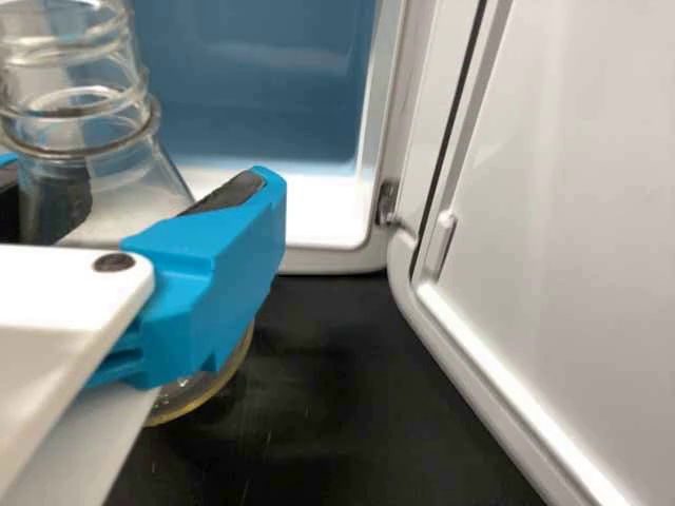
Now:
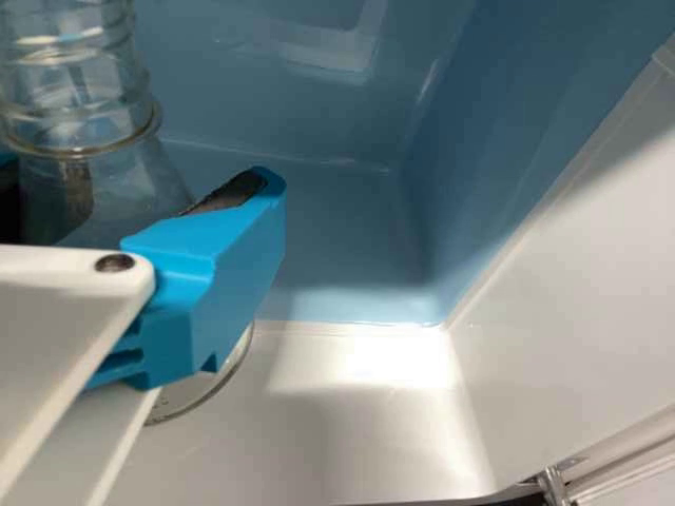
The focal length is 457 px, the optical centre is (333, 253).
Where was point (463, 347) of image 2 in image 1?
[359, 176]
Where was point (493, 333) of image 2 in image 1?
[365, 149]
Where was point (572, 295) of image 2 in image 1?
[377, 84]
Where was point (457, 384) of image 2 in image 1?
[355, 200]
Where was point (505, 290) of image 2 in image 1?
[367, 116]
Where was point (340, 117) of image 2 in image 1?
[295, 67]
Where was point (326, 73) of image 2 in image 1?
[279, 35]
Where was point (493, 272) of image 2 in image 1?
[364, 112]
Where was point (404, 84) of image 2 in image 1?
[334, 37]
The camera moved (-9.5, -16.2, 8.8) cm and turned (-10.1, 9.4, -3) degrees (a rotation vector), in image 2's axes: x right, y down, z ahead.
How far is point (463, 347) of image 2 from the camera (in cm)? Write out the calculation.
Match in image 1: (359, 176)
Lens distortion: small
Corrected for the turn = (359, 176) rotated by (10.1, -9.4, 3) degrees = (290, 89)
Disparity in y = 89 − 347 = -258 px
Pixels from centre = 89 − 253 = -164 px
Depth = (focal length × move down − pixels from centre × move ahead) ÷ disparity = (457 × (-16.2) − (-164) × 8.8) ÷ (-258) = (-7403.4 − (-1443.2)) ÷ (-258) = -5960.2 ÷ (-258) = 23.1 cm
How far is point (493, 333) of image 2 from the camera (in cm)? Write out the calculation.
Match in image 1: (365, 149)
Lens distortion: small
Corrected for the turn = (365, 149) rotated by (10.1, -9.4, 3) degrees = (297, 59)
Disparity in y = 59 − 333 = -274 px
Pixels from centre = 59 − 253 = -194 px
Depth = (focal length × move down − pixels from centre × move ahead) ÷ disparity = (457 × (-16.2) − (-194) × 8.8) ÷ (-274) = (-7403.4 − (-1707.2)) ÷ (-274) = -5696.2 ÷ (-274) = 20.8 cm
